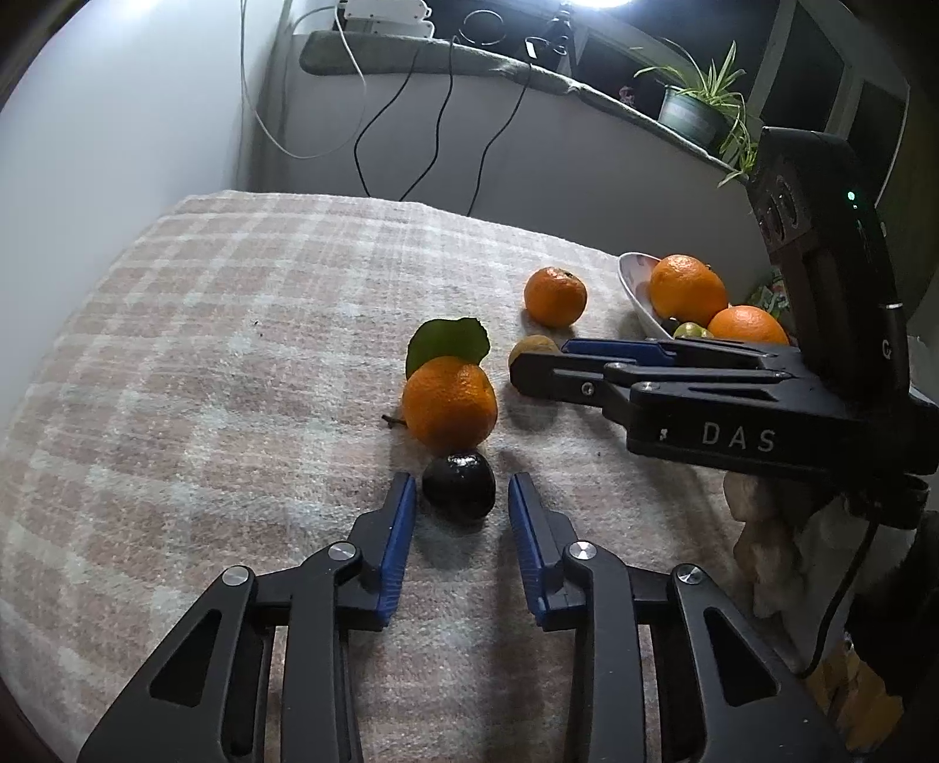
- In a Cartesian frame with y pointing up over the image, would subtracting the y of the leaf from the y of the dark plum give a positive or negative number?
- negative
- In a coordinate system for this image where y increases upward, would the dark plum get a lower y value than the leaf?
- yes
